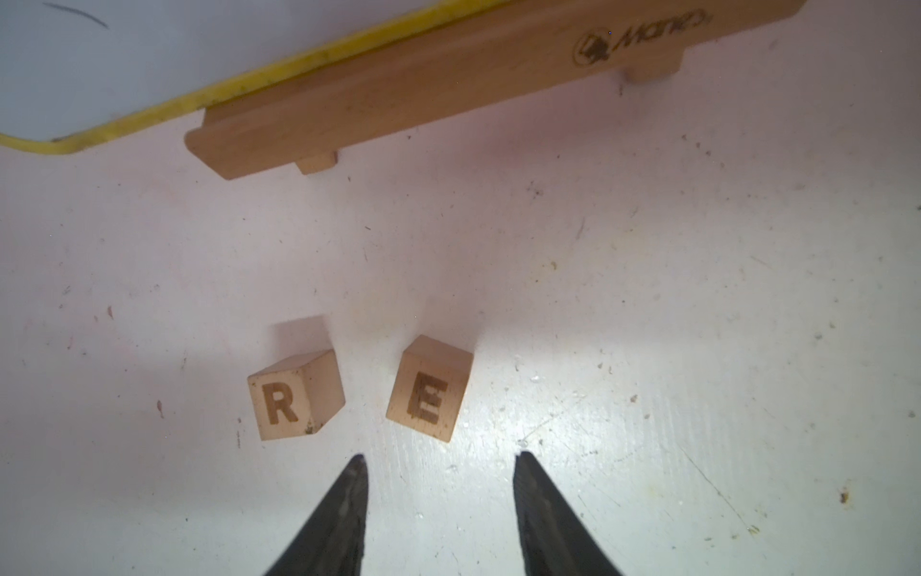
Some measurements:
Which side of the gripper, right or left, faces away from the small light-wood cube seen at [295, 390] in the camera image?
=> right
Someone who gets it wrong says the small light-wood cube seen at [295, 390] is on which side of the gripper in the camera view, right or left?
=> right
